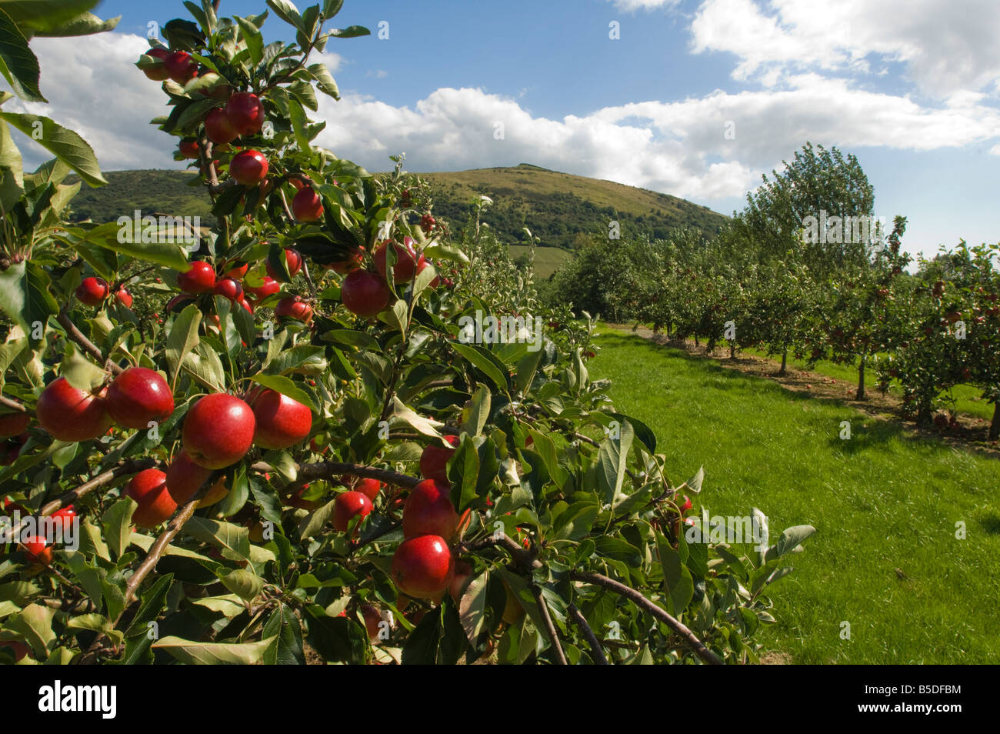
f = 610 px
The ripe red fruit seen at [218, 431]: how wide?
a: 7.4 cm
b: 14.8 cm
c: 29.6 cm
a
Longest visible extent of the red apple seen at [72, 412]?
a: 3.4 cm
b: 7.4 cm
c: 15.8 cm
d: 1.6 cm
b
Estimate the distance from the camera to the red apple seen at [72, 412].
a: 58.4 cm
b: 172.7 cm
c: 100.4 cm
a
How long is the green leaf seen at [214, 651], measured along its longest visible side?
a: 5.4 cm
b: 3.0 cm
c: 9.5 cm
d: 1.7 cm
c
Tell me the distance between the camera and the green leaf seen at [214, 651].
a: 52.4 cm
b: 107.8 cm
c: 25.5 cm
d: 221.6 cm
a
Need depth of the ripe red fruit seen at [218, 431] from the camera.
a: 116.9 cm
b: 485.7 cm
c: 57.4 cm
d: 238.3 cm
c
